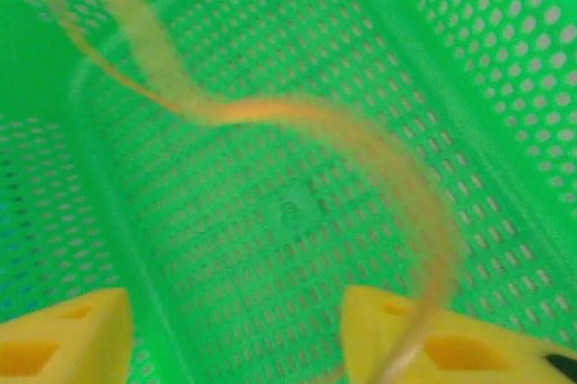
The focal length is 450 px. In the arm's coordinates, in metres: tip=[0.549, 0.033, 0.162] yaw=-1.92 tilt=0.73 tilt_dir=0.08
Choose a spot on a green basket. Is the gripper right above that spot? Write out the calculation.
Green basket: at (506, 14)
Spot straight below the gripper: (334, 264)
Offset right in the picture ≈ 0.072 m
Offset up in the picture ≈ 0.088 m
Picture right, in the arm's axes = (cos(yaw), sin(yaw)) = (cos(-1.92), sin(-1.92)) = (-0.342, -0.940)
Picture up, in the arm's axes = (-sin(yaw), cos(yaw)) = (0.940, -0.342)
Move = offset right × picture right + offset up × picture up = 0.072 × (-0.342, -0.940) + 0.088 × (0.940, -0.342) = (0.058, -0.098) m
Target = tip + move = (0.549, 0.033) + (0.058, -0.098) = (0.607, -0.065) m
Distance to move = √(0.058² + (-0.098)²) = 0.114 m
Lined up (within 0.02 m)? 0.114 ≥ 0.02, so no
